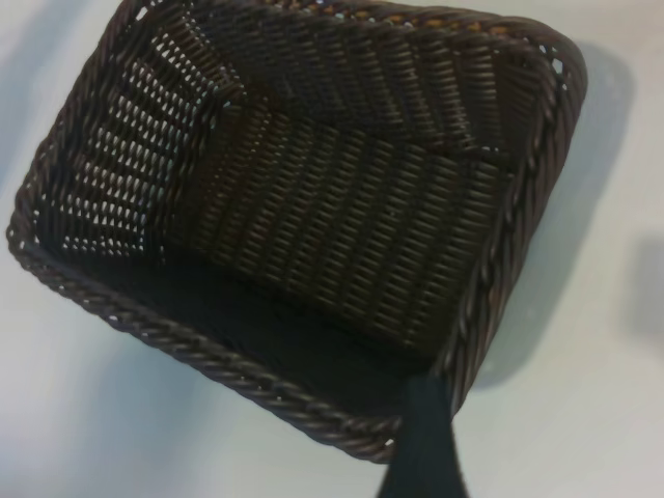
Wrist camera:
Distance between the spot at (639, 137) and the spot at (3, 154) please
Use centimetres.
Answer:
45.8 cm
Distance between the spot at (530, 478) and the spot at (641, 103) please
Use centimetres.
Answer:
19.8 cm
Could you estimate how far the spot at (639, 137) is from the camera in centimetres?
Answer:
27.7 cm
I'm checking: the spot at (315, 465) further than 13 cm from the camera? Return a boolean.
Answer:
True
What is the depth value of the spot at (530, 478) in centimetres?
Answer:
24.3 cm
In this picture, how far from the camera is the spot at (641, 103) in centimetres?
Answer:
28.2 cm
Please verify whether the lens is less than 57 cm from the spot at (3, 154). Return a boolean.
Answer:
True
